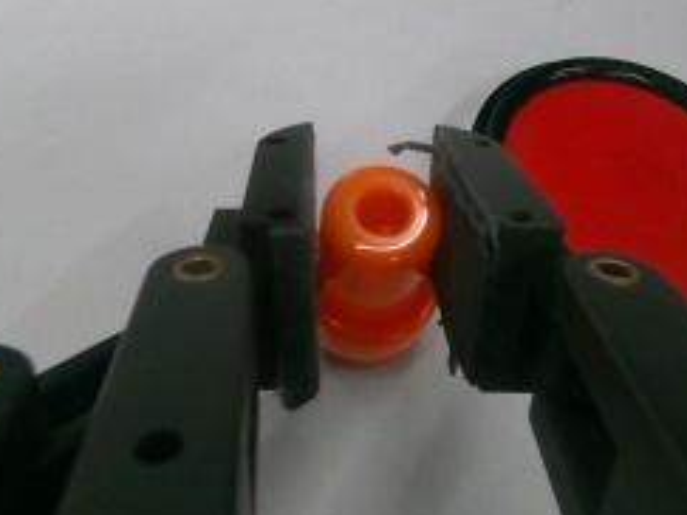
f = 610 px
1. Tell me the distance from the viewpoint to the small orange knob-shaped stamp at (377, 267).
It's 0.098 m away.
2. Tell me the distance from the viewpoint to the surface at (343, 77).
It's 0.145 m away.
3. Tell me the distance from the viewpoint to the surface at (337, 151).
It's 0.135 m away.
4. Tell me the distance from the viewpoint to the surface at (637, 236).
It's 0.122 m away.
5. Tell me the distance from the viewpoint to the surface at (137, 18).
It's 0.145 m away.
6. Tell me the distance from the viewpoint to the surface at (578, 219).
It's 0.122 m away.
